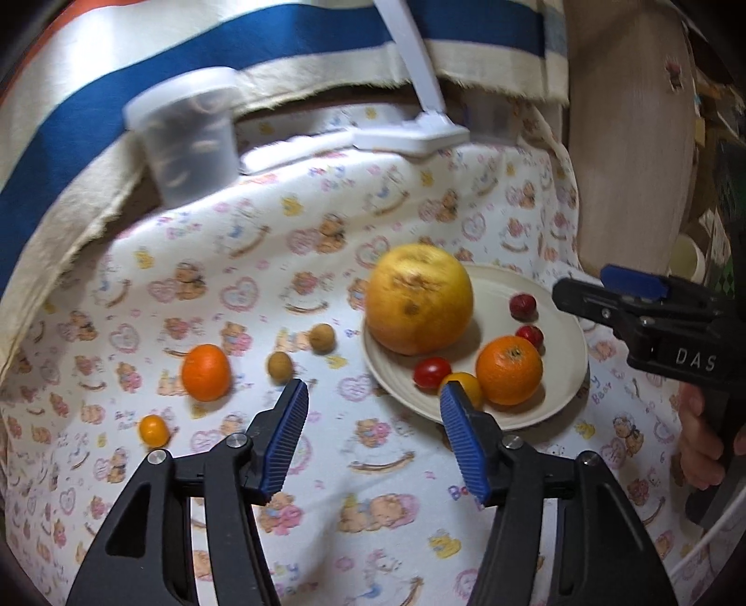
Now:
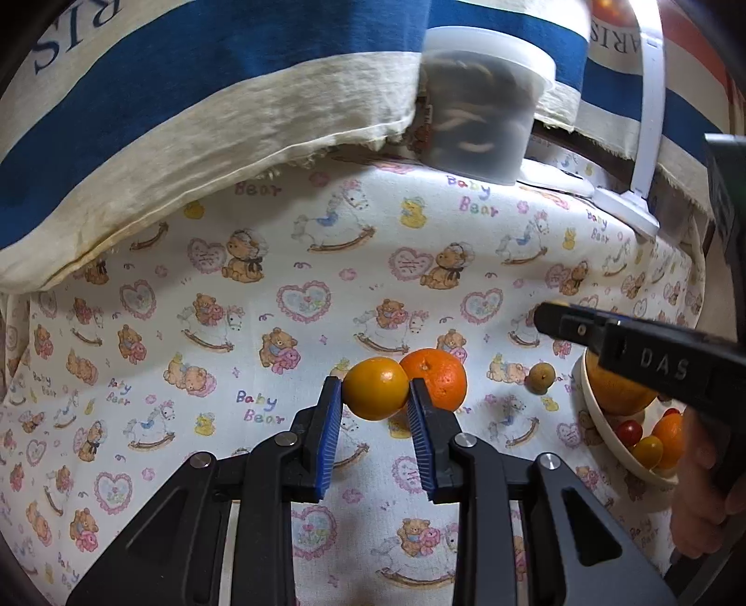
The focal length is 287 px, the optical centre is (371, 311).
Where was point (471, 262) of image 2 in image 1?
[204, 269]
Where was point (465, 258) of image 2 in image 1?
[197, 269]
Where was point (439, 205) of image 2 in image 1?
[155, 244]
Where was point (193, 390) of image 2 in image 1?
[95, 421]
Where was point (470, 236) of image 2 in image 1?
[188, 253]
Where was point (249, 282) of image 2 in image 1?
[93, 339]
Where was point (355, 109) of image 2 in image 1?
[77, 224]
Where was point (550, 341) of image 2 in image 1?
[343, 298]
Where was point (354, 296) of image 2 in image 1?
[146, 324]
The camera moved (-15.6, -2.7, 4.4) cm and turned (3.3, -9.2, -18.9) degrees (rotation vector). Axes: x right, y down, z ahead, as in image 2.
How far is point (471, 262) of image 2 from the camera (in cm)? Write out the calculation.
Same point in image 1: (204, 269)
Lens distortion: too large to triangulate
Estimated depth ≈ 18.4 cm
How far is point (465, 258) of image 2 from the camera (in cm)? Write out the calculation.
Same point in image 1: (197, 269)
Lens distortion: too large to triangulate
Estimated depth ≈ 18.1 cm
